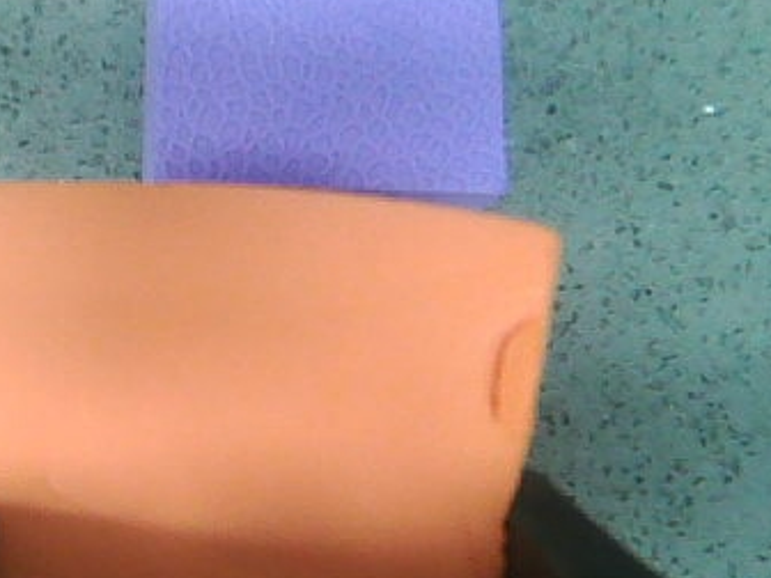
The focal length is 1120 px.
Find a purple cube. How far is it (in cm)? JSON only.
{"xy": [324, 5], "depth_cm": 19.3}
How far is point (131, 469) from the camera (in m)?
0.107
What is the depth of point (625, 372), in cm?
24.8
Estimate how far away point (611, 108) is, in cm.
26.0
